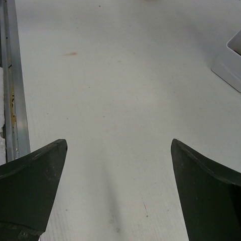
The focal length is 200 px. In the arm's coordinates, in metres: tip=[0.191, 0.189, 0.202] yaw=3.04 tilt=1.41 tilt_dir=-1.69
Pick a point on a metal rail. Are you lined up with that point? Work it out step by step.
Metal rail: at (13, 94)
Where the gripper would land, going straight down: (106, 191)
Error right in the picture: about -0.188 m
Error up in the picture: about 0.171 m
Picture right, in the arm's axes = (cos(yaw), sin(yaw)) = (cos(3.04), sin(3.04)) = (-0.995, 0.101)
Picture up, in the arm's axes = (-sin(yaw), cos(yaw)) = (-0.101, -0.995)
Move = error right * picture right + error up * picture up = -0.188 * (-0.995, 0.101) + 0.171 * (-0.101, -0.995) = (0.170, -0.189) m
New position = tip + move = (0.191, 0.189) + (0.170, -0.189) = (0.361, 0.000) m
Distance to move = sqrt(0.170^2 + (-0.189)^2) = 0.254 m
Lined up (within 0.02 m)? 0.254 >= 0.02, so no
